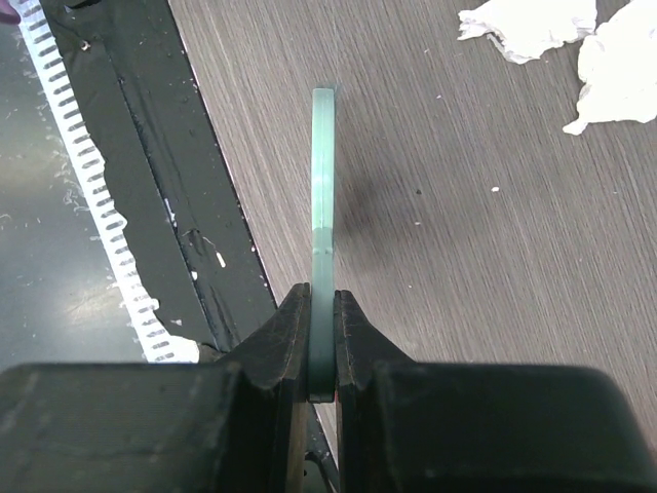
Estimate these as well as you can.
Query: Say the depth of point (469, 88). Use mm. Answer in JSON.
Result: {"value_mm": 293}
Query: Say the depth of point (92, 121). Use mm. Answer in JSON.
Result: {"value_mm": 332}
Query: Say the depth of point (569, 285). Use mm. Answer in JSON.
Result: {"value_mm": 298}
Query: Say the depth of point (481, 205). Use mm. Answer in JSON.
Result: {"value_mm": 301}
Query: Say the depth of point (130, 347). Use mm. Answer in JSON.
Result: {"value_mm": 352}
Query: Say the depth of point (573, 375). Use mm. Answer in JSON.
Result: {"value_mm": 34}
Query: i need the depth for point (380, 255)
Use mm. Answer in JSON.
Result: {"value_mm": 315}
